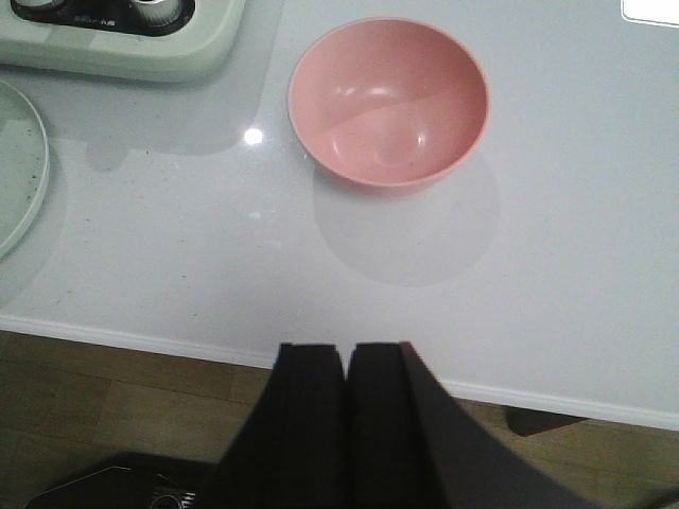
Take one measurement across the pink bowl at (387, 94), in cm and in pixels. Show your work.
Real span: about 13.3 cm
Edges: (289, 102), (487, 102)
Span in pixels = 487 - 289 = 198 px
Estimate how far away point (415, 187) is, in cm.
33.3
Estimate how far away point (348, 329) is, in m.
0.350
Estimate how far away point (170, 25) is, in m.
0.369
